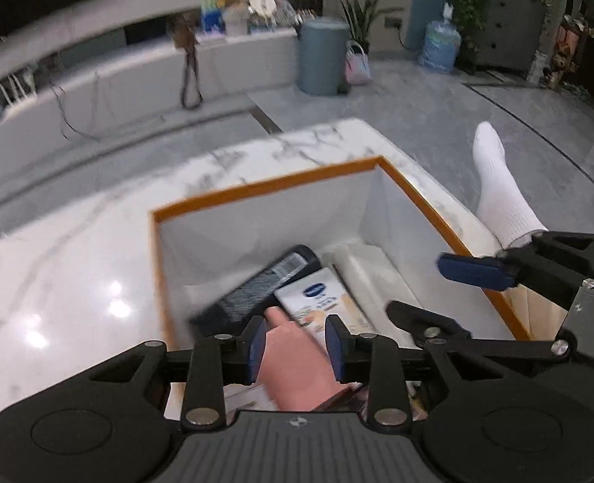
Measured from the camera, point x=426, y=56 is 201 centimetres away.
The depth of point x=386, y=211 is 30 centimetres.
From point x=427, y=32 to point x=386, y=211 it is 239 centimetres.
The scene depth at point x=427, y=32 is 189 centimetres.
Of the pair point x=289, y=99 and point x=521, y=99, the one farther out is point x=521, y=99.
Along the camera's viewing axis, point x=57, y=120 is 112 centimetres out.
The camera sees point x=192, y=319 at a depth of 27 centimetres.
In the real scene, point x=521, y=99 and point x=289, y=99 are separated by 199 centimetres, point to point.
